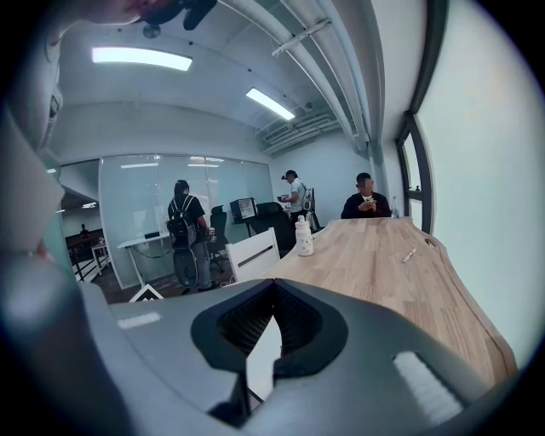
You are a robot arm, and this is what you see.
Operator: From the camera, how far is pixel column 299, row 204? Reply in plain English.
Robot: From the look of it, pixel column 299, row 204 is 2.17 meters from the camera.
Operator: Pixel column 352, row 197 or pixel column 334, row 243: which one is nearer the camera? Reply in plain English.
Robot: Between pixel column 352, row 197 and pixel column 334, row 243, the one that comes first in depth is pixel column 334, row 243.
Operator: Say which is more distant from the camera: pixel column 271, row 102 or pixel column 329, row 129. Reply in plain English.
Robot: Comparing how far pixel column 271, row 102 and pixel column 329, row 129 are from the camera, the farther is pixel column 329, row 129.
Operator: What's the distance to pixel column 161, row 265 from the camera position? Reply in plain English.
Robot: Pixel column 161, row 265 sits 1.84 meters from the camera.
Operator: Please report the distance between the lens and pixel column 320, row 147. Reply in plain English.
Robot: The camera sees pixel column 320, row 147 at a depth of 3.07 meters.
